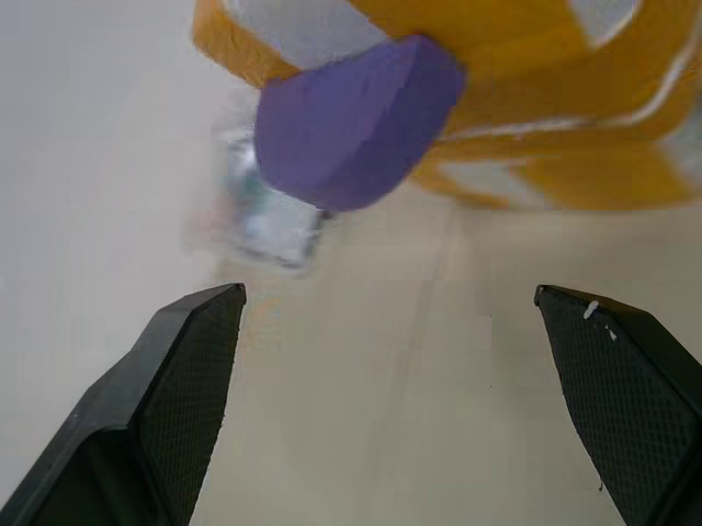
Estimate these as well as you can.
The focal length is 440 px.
- Which has the lower depth value, the spot at 510,145 or the spot at 586,357? Answer in a sentence.
- Between the spot at 510,145 and the spot at 586,357, the one more in the foreground is the spot at 586,357.
- Need the camera-distance difference: the spot at 450,169 minus the spot at 624,379. Answer in a sentence.
- The front-to-back separation from the spot at 624,379 back to the spot at 450,169 is 5.3 in.
- I need the actual distance from the spot at 586,357 to the spot at 670,336, not the on-screen one. Answer in a sentence.
- A string stretched from the spot at 586,357 to the spot at 670,336 would measure 0.6 in.
